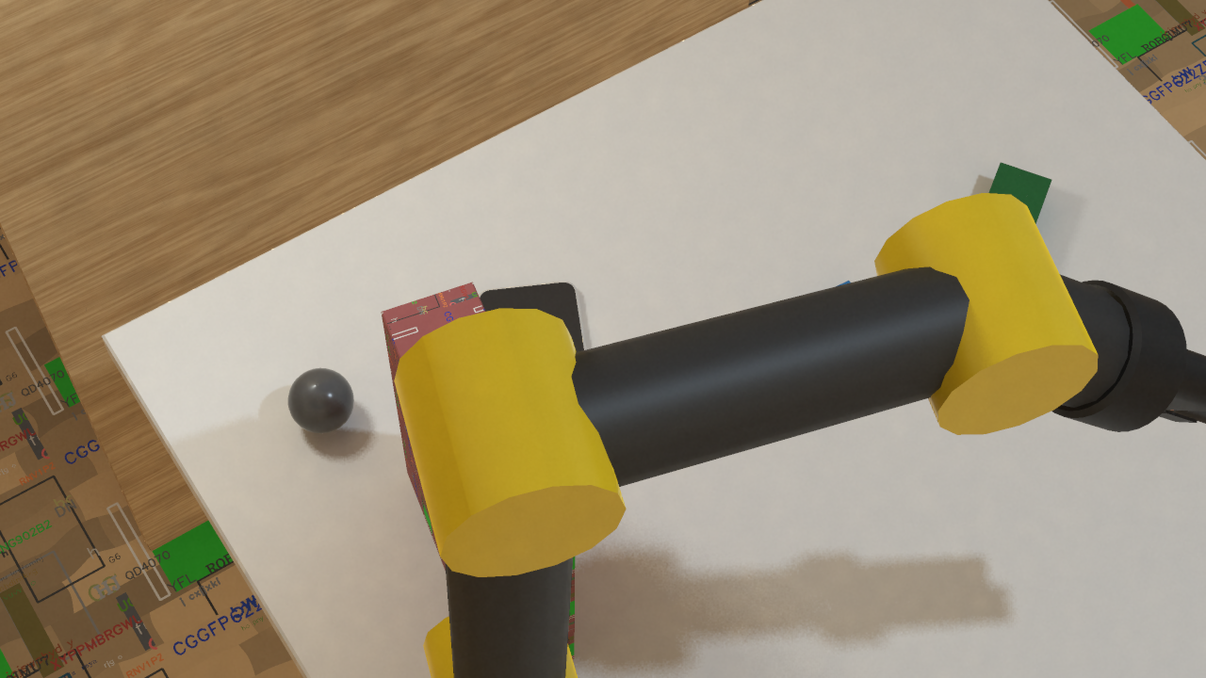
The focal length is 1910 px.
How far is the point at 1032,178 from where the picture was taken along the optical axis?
1.419 metres

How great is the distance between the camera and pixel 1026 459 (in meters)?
1.326

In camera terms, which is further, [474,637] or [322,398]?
[322,398]

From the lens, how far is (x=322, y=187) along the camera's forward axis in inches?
72.50

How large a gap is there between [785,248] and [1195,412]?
1.419ft

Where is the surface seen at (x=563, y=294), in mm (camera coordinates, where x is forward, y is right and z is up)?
(1379, -28, 32)

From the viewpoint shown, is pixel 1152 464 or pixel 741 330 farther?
pixel 1152 464

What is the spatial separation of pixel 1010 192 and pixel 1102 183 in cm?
8.5

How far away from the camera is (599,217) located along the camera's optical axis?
1.423m

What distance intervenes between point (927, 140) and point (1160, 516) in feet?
1.123

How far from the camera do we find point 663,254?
140.7 cm

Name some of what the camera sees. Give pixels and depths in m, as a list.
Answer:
- ball [320,400]: 1.293 m

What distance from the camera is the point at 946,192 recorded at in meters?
1.439

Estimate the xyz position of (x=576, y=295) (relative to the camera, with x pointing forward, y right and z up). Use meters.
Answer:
(1.379, -0.019, 0.032)

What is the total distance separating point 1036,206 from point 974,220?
0.541 m

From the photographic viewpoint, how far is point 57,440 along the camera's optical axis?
7.433ft

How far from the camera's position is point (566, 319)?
1.368 metres

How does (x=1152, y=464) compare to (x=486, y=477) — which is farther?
(x=1152, y=464)
